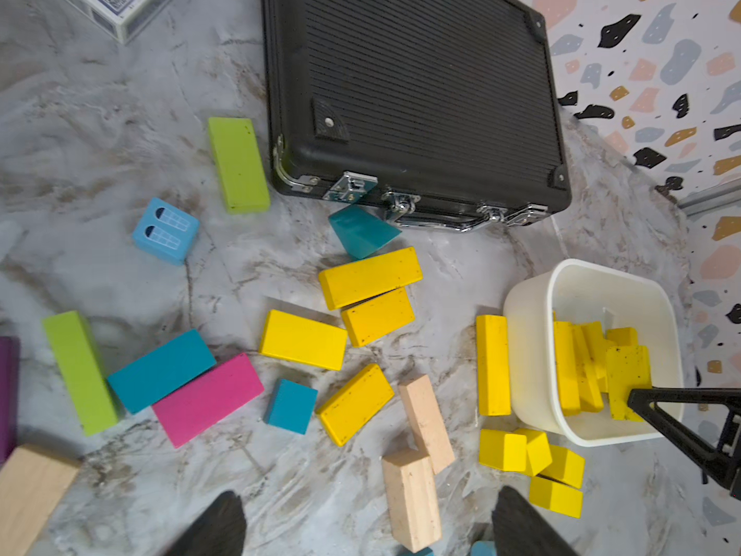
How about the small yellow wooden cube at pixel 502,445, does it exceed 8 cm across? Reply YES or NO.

NO.

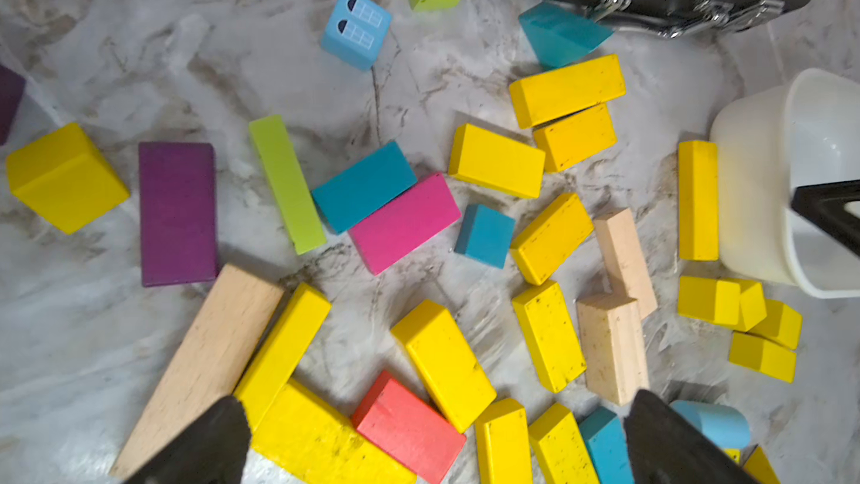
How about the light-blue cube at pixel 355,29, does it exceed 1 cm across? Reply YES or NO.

YES.

